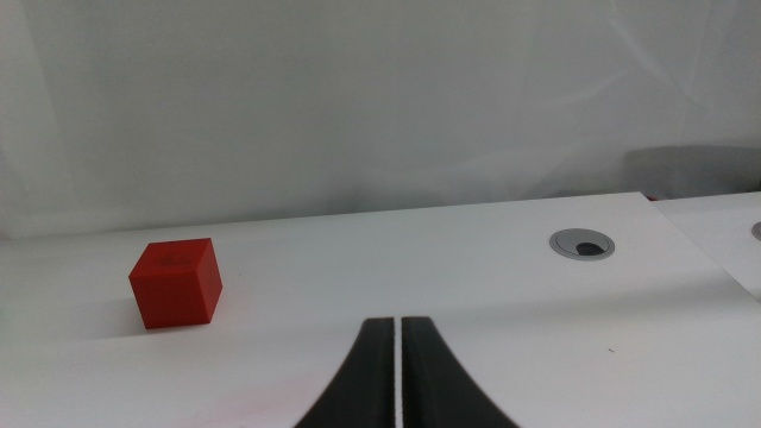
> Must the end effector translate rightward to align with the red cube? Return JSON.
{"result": false}
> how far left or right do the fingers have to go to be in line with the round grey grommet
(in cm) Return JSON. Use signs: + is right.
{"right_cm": 17.9}
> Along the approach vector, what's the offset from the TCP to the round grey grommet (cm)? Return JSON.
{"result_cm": 35.6}
